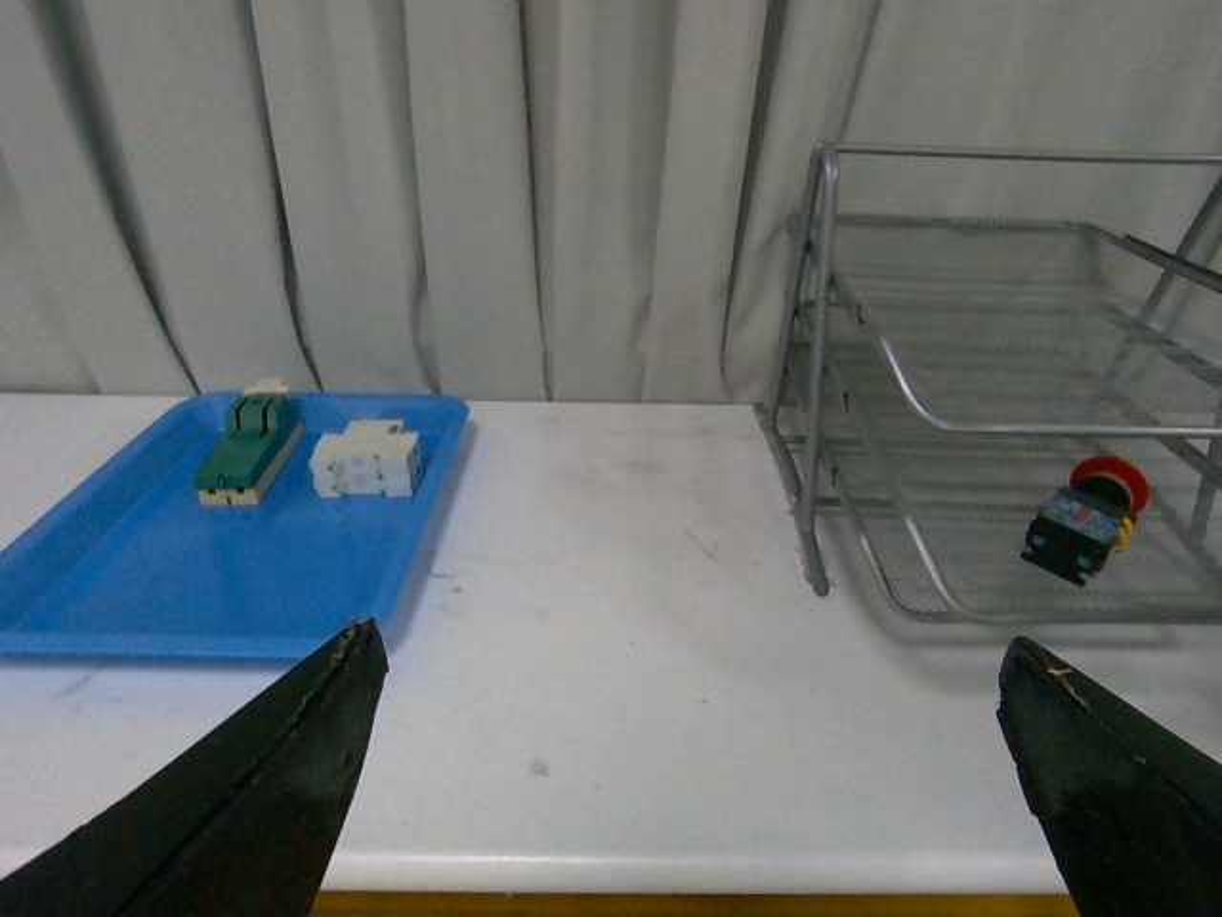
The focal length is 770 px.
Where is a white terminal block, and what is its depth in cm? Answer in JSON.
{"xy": [365, 461], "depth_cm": 59.3}
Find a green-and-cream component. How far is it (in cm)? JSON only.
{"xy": [251, 455], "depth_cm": 60.3}
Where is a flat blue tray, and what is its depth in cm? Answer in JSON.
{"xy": [117, 575], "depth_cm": 51.5}
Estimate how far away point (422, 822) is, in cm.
36.3
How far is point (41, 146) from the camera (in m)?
0.604
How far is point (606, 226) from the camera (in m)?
0.655
